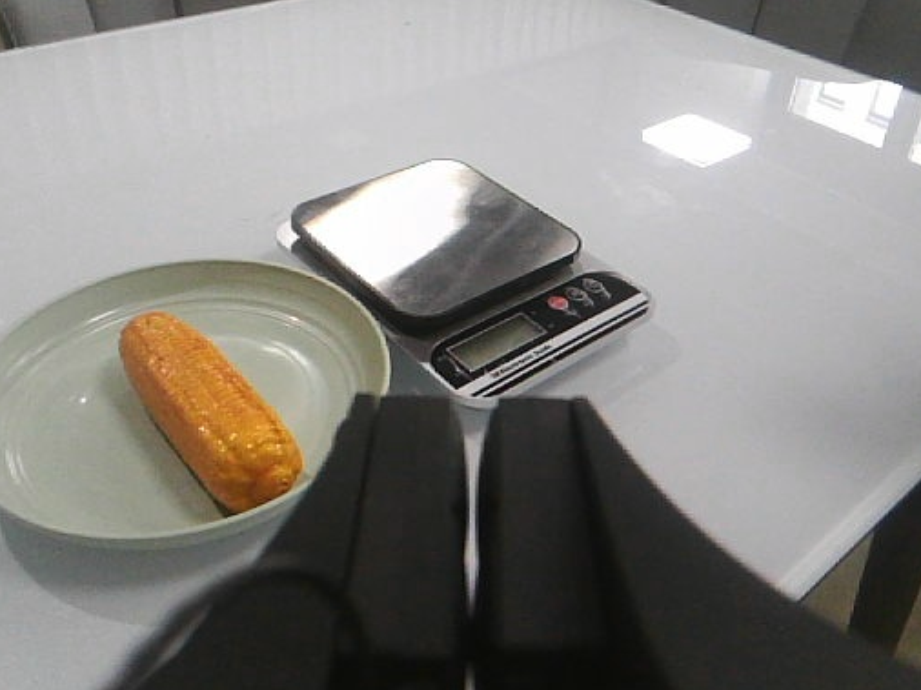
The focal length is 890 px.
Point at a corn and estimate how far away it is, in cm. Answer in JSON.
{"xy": [233, 443], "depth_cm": 37.7}
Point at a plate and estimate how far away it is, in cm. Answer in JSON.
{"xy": [60, 443], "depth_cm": 41.9}
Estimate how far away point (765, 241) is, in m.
0.625
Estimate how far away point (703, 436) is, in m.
0.462
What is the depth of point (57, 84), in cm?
78.1
